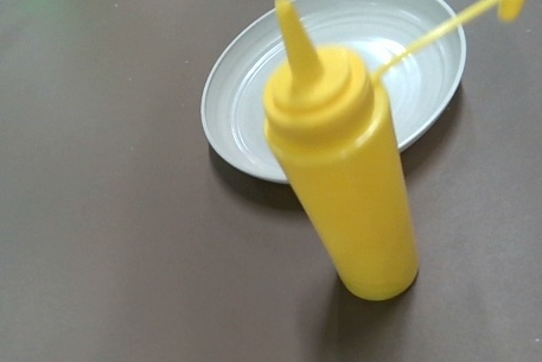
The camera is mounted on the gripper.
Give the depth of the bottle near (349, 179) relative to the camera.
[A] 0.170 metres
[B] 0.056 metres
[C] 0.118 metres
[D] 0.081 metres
A
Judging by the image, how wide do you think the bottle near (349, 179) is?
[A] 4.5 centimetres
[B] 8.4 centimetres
A
